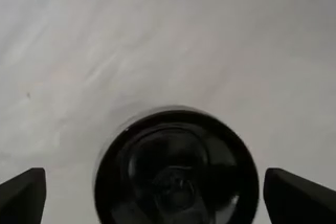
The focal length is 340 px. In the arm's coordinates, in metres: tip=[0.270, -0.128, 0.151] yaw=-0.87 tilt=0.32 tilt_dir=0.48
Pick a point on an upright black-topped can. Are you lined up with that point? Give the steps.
Upright black-topped can: at (176, 190)
Going straight down, the gripper lands at: (151, 180)
Gap right in the image ≈ 0.008 m
Gap up in the image ≈ -0.004 m
Image right, in the arm's axes = (cos(yaw), sin(yaw)) = (cos(-0.87), sin(-0.87)) = (0.645, -0.764)
Image up, in the arm's axes = (-sin(yaw), cos(yaw)) = (0.764, 0.645)
Move = gap right × image right + gap up × image up = 0.008 × (0.645, -0.764) + (-0.004) × (0.764, 0.645) = (0.002, -0.009) m
Goal = tip + move = (0.270, -0.128) + (0.002, -0.009) = (0.272, -0.137) m
Length of the move = √(0.002² + (-0.009)²) = 0.009 m
Lined up (within 0.02 m)? 0.009 < 0.02, so yes
